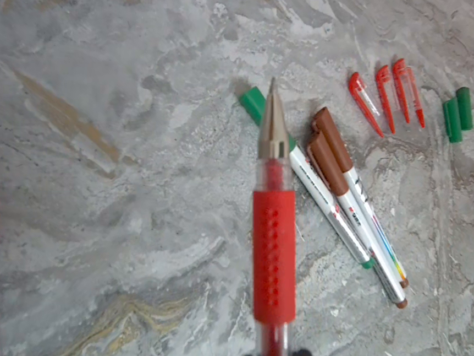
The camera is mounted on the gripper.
**The marker at x=319, y=149 is how far from the green cap at x=253, y=103?**
55 millimeters

**length the red grip sleeve at x=271, y=204 please**
27 millimeters

**what depth is the marker at x=319, y=149 at**
234 millimeters

